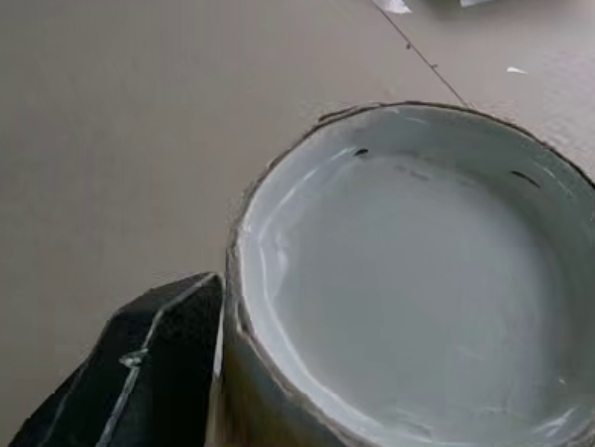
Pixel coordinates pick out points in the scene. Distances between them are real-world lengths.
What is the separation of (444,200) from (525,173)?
1.2 centimetres

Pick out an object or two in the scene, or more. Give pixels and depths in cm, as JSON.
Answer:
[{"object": "top cup", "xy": [438, 286], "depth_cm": 7.7}]

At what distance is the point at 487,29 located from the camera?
0.360 metres

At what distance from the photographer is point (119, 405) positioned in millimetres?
63

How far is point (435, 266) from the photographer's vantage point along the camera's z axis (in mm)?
79

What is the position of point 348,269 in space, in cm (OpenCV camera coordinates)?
(0.7, 0.6, 7.9)

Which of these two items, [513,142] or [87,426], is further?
[513,142]

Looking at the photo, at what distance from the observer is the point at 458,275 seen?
78 mm

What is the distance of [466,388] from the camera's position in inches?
2.72

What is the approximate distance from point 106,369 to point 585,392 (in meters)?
0.054

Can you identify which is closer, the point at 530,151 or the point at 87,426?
the point at 87,426

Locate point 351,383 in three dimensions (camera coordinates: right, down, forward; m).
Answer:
(0.006, 0.019, 0.069)

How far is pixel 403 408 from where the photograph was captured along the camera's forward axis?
0.067 m

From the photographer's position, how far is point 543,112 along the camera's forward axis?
0.318 meters

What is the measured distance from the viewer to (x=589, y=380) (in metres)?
0.067
